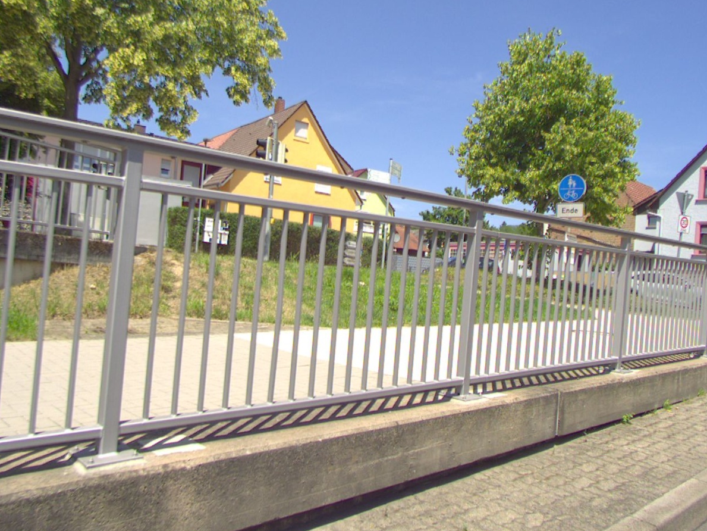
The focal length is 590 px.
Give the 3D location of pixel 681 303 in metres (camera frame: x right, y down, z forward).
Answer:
(3.60, 0.41, 6.72)

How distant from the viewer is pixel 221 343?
5.89 m

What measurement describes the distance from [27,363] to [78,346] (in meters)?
0.87

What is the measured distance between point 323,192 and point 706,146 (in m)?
20.6

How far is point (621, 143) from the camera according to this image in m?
17.5

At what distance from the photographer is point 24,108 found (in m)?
2.04

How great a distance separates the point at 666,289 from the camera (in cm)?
634

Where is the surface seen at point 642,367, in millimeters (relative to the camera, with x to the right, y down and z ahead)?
(2787, 949, 5884)

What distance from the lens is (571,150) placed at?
16885 millimetres

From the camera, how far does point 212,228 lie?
2536 cm

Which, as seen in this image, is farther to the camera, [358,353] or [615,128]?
[615,128]

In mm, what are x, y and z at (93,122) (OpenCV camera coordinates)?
(-1010, -530, 2234)

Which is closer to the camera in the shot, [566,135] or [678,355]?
[678,355]

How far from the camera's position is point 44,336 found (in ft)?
18.1

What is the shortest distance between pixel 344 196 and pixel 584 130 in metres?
21.4

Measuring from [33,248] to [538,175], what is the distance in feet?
46.8

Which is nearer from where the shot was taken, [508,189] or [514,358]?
[514,358]

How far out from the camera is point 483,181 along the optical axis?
19.1 metres

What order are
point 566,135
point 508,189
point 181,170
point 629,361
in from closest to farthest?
point 629,361 → point 566,135 → point 508,189 → point 181,170

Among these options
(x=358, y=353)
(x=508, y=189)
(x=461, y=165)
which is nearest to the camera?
(x=358, y=353)

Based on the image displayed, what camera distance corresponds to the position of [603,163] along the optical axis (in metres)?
17.4

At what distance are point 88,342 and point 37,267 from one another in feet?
8.05

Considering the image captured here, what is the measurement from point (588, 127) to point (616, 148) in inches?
60.0
